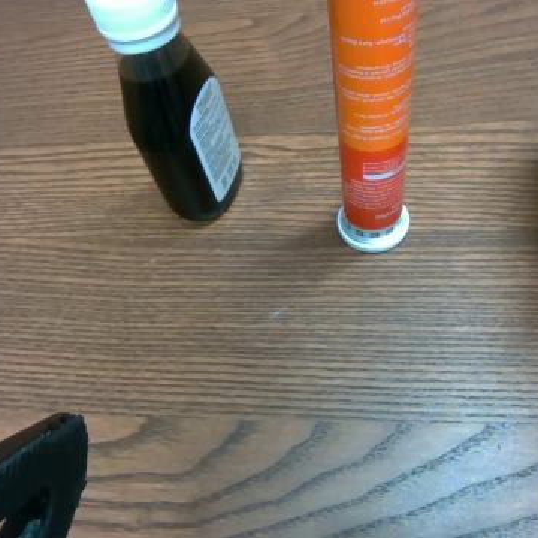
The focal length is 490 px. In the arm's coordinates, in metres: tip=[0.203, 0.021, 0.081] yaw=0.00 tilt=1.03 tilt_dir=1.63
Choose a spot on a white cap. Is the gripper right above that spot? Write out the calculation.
White cap: pixel (121, 29)
Where the gripper would land: (337, 505)
Error right in the image: about -0.069 m
Error up in the image: about 0.139 m
Image right, in the arm's axes = (cos(yaw), sin(yaw)) = (cos(0.00), sin(0.00)) = (1.000, 0.000)
Image up, in the arm's axes = (-sin(yaw), cos(yaw)) = (0.000, 1.000)
Move = error right * image right + error up * image up = -0.069 * (1.000, 0.000) + 0.139 * (0.000, 1.000) = (-0.069, 0.139) m
New position = tip + move = (0.203, 0.021) + (-0.069, 0.139) = (0.134, 0.160) m
Length of the move = sqrt((-0.069)^2 + 0.139^2) = 0.155 m
Lined up (within 0.02 m)? 0.155 >= 0.02, so no
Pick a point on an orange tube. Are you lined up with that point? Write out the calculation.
Orange tube: pixel (372, 24)
Where the gripper would land: (337, 505)
Error right in the image: about 0.017 m
Error up in the image: about 0.110 m
Image right, in the arm's axes = (cos(yaw), sin(yaw)) = (cos(0.00), sin(0.00)) = (1.000, 0.000)
Image up, in the arm's axes = (-sin(yaw), cos(yaw)) = (0.000, 1.000)
Move = error right * image right + error up * image up = 0.017 * (1.000, 0.000) + 0.110 * (0.000, 1.000) = (0.017, 0.110) m
New position = tip + move = (0.203, 0.021) + (0.017, 0.110) = (0.220, 0.131) m
Length of the move = sqrt(0.017^2 + 0.110^2) = 0.111 m
Lined up (within 0.02 m)? 0.111 >= 0.02, so no
